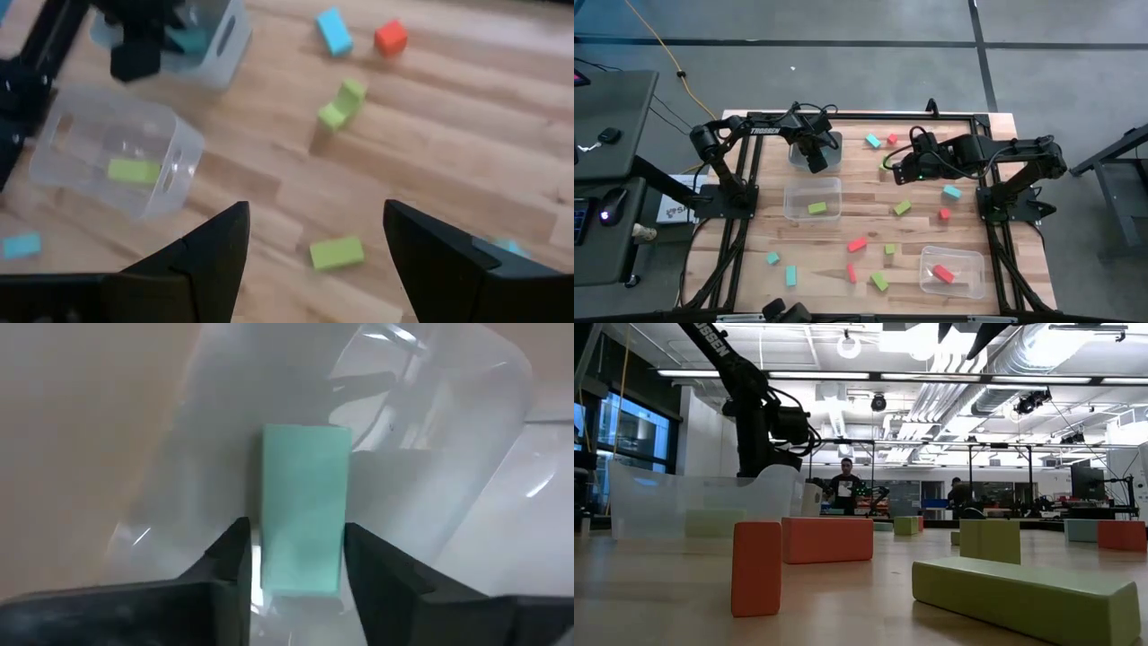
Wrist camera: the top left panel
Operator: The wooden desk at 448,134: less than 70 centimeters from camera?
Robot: Yes
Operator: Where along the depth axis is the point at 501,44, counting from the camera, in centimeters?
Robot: 36 centimeters
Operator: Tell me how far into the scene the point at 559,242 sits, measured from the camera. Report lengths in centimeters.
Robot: 32 centimeters
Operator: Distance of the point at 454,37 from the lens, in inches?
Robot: 15 inches
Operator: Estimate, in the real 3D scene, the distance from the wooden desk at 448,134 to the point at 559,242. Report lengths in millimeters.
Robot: 162 millimeters
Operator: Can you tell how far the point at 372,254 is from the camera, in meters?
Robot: 0.35 meters
